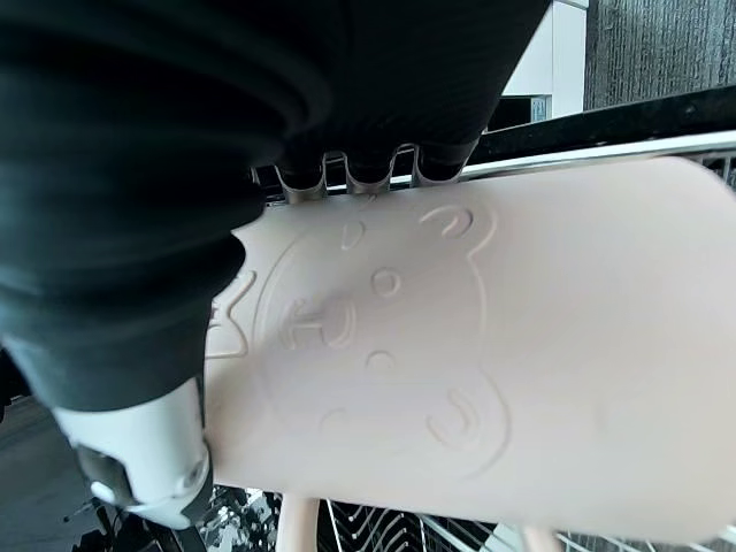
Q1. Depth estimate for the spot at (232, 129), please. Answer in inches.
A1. 2.4 in or so.

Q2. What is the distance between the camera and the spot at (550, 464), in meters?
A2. About 0.078 m from the camera.

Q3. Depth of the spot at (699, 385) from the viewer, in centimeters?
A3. Looks like 7.3 cm.

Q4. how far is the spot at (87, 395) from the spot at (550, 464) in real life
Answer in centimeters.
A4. approx 9.7 cm

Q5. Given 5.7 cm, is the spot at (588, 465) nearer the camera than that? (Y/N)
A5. N

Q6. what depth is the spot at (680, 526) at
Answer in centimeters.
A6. Estimated at 7.5 cm.

